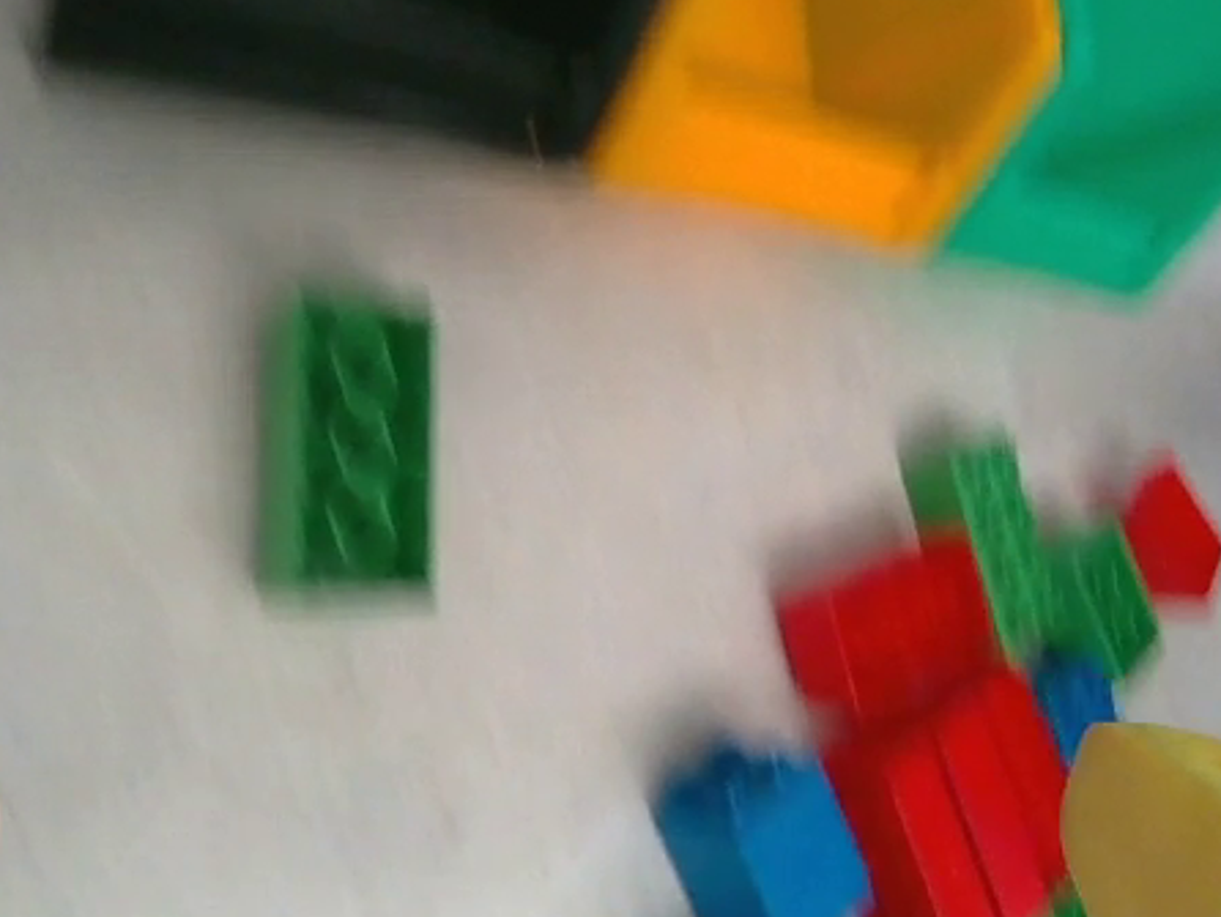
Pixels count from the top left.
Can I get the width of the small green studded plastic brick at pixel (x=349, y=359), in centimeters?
Probably around 3.5 cm.

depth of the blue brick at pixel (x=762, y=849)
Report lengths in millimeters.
The camera is 251 mm from the blue brick at pixel (x=762, y=849).

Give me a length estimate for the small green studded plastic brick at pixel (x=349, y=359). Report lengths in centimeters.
It's 5.9 cm long.

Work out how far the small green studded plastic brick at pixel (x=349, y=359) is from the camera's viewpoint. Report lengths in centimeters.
About 22.7 cm.

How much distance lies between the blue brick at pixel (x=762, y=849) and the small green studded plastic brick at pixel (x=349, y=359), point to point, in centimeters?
Close to 14.9 cm.

